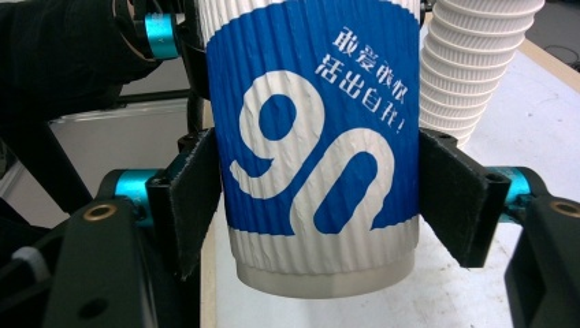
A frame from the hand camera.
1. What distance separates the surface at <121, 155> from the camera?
around 136 centimetres
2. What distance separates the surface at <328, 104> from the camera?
around 8 centimetres
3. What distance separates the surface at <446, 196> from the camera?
around 9 centimetres
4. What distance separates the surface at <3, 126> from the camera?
around 38 centimetres
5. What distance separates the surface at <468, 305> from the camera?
around 24 centimetres
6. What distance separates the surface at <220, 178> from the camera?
around 11 centimetres
